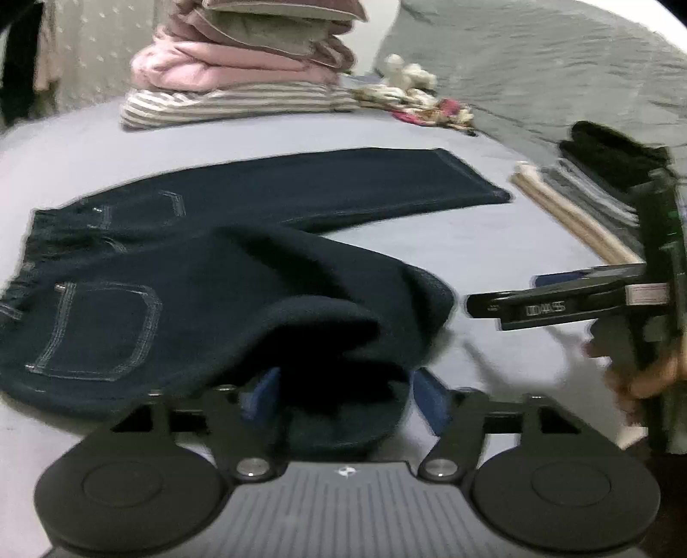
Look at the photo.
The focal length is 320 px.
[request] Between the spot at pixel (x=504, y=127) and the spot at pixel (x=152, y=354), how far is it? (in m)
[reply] Roughly 1.107m in a straight line.
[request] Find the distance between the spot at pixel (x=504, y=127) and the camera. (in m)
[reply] It's about 0.855m away.
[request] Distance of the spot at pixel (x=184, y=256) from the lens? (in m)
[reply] I'd estimate 0.277m.
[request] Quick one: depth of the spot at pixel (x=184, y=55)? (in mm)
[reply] 550mm or so.
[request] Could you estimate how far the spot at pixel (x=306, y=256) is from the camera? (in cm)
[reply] It's about 21.9cm away.
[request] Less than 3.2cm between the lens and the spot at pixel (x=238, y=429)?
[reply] nope
